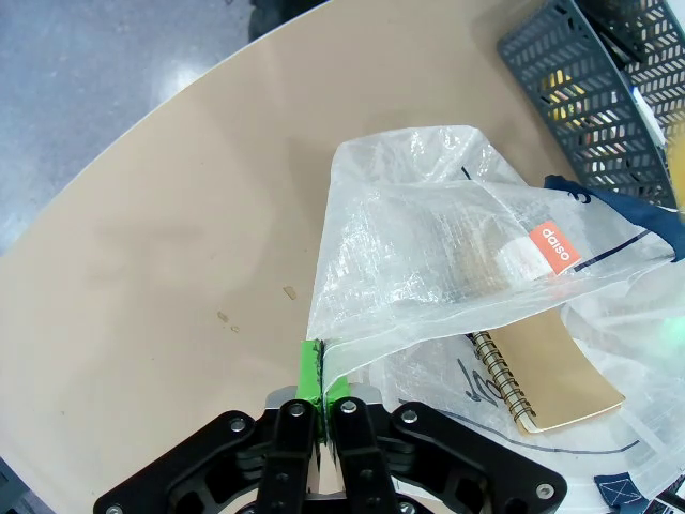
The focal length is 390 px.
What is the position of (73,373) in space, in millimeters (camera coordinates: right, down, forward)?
(-241, 99, 279)

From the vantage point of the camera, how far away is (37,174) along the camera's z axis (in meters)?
0.976

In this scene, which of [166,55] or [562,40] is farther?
[166,55]

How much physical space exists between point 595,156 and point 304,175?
0.966 ft

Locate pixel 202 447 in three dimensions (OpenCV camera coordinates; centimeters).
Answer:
(-3.6, 4.7, 8.7)

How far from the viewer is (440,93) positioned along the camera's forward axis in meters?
0.333

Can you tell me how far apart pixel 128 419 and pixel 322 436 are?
27.7 cm

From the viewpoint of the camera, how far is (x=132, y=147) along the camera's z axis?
0.915 ft

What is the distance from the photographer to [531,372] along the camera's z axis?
0.238 metres

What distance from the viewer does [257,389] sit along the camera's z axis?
0.318m

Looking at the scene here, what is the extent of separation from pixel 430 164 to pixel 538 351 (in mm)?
163

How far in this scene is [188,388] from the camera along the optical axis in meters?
0.304

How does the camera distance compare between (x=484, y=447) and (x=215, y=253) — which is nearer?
(x=484, y=447)

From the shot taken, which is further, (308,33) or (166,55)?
(166,55)

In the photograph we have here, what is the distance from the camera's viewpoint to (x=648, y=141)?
0.249 m

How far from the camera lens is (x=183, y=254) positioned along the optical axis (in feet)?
0.971

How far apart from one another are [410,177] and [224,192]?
147 millimetres

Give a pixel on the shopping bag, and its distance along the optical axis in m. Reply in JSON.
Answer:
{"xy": [428, 245], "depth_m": 0.210}
